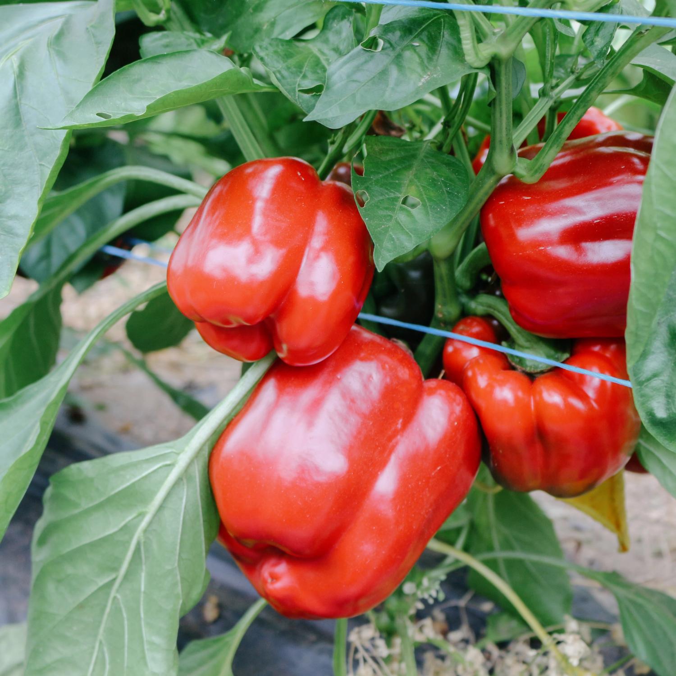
Before I do anything, I need to know how wide the ripe red pepper at pixel <340, 476> is. Use cm. Answer: 8.3 centimeters.
which is nearer, the ripe red pepper at pixel <340, 476> or the yellowing leaf at pixel <606, 507> Answer: The ripe red pepper.
